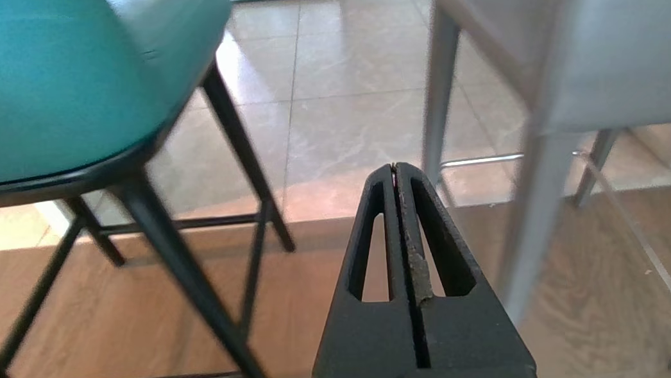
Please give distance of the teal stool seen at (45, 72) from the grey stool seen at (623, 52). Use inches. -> 16.3 in
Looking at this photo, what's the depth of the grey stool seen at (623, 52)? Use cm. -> 30.0 cm
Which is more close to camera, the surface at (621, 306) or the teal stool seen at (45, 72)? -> The teal stool seen at (45, 72)
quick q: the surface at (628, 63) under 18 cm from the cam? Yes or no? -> No
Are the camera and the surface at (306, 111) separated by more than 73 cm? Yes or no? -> Yes
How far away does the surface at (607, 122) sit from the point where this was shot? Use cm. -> 34.2 cm
